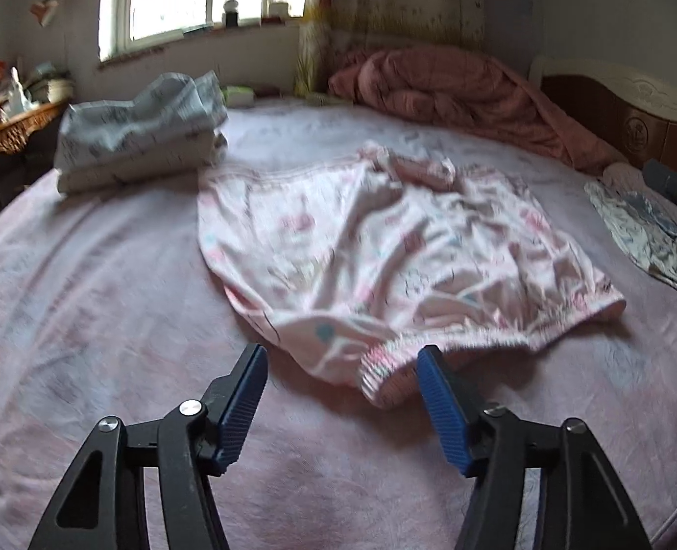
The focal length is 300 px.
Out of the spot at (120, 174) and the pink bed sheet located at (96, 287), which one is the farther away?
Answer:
spot at (120, 174)
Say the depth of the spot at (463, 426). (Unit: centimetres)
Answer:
6.8
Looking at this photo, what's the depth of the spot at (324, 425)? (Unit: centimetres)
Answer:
13.3
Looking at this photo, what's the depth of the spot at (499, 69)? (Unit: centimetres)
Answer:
81.1
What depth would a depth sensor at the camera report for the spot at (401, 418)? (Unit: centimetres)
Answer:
13.7
